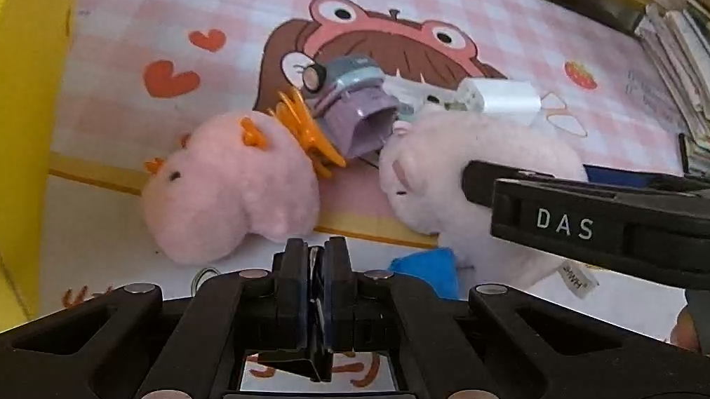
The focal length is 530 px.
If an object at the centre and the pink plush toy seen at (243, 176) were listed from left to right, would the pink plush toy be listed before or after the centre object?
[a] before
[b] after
a

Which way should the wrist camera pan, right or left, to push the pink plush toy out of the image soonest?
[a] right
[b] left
a

